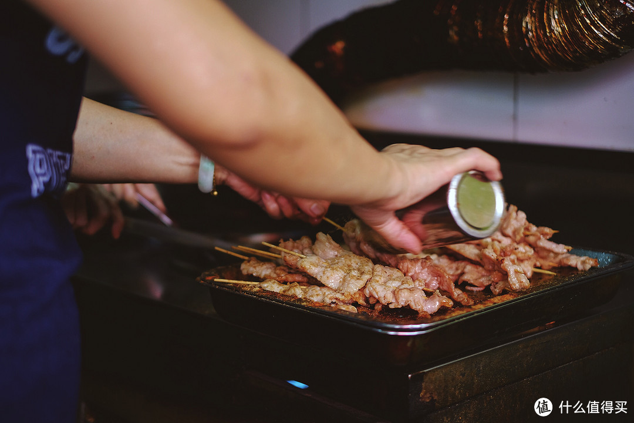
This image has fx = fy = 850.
[INFO] Euclidean the bamboo skewer stick at pixel (258, 252)–the seasoning shaker at pixel (451, 214): 32.0 cm
[INFO] the perforated shaker cap at pixel (475, 204) real width: 6.4 cm
[INFO] the seasoning shaker at pixel (451, 214) overall length: 13.5 cm
[INFO] farther of the seasoning shaker at pixel (451, 214) and the meat skewer at pixel (360, 277): the meat skewer
[INFO] straight-line distance the meat skewer at pixel (360, 277) to the perforated shaker cap at pixel (475, 204): 18.5 cm
